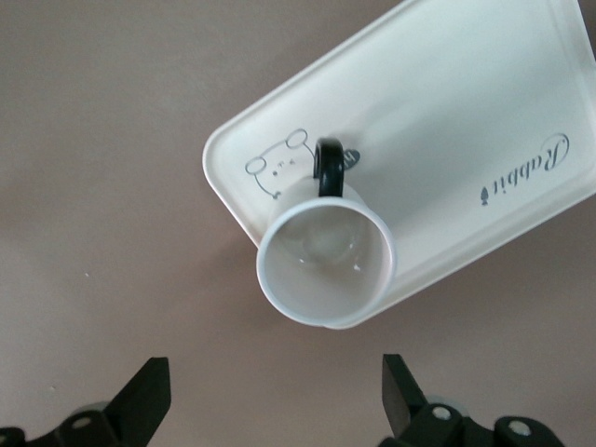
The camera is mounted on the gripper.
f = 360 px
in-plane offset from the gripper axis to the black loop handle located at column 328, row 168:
right by 28mm, up by 94mm
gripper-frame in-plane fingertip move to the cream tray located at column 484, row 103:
right by 160mm, up by 151mm
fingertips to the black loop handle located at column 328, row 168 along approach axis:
79mm
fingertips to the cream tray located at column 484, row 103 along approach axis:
142mm
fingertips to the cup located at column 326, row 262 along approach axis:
173mm
